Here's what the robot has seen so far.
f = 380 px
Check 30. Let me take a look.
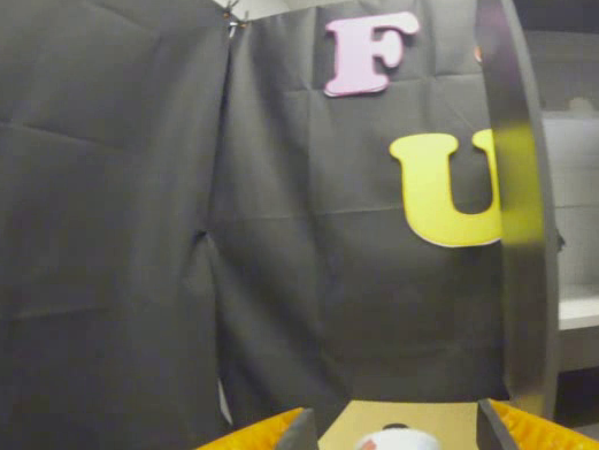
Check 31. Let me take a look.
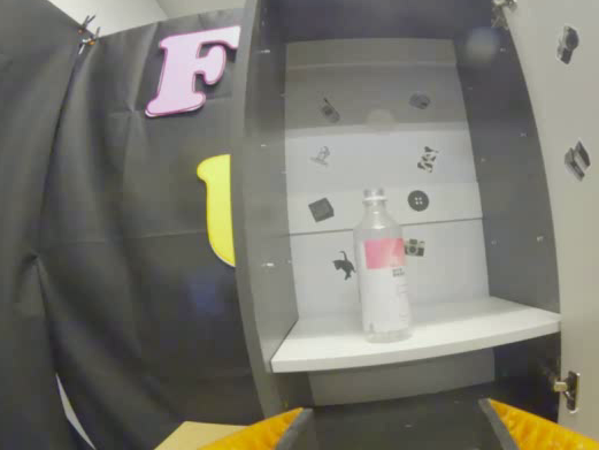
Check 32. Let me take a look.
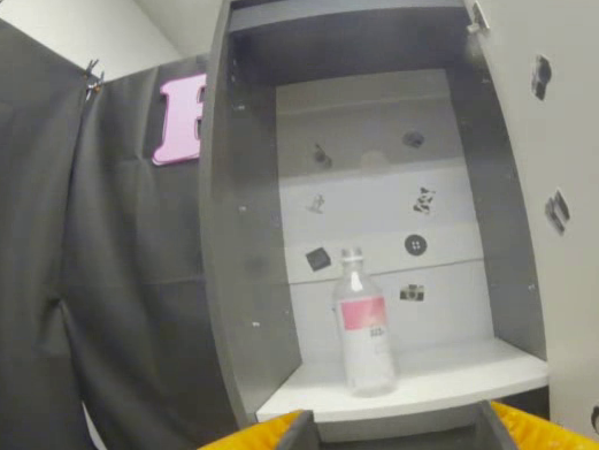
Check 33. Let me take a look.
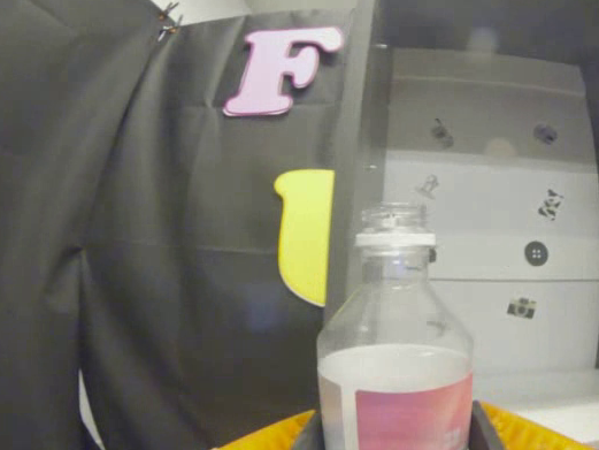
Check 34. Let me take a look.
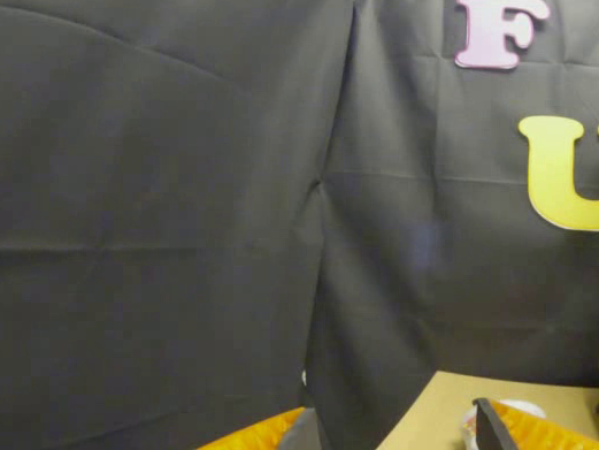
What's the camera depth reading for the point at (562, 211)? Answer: around 71.5 centimeters
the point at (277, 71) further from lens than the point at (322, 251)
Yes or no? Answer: no
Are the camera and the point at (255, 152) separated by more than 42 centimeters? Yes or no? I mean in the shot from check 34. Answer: yes
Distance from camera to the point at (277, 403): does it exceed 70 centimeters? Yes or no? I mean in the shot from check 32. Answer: no
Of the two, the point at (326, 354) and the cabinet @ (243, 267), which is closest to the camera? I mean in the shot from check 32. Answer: the cabinet @ (243, 267)
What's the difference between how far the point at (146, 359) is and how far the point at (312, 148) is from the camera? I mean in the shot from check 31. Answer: around 16.5 centimeters
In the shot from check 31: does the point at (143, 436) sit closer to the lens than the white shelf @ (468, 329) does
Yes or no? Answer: no
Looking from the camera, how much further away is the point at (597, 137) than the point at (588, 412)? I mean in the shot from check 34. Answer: around 17.0 centimeters
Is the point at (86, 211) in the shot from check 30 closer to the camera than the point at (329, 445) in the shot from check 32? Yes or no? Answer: no
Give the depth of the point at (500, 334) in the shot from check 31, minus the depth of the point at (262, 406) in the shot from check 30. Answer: -64.7 centimeters
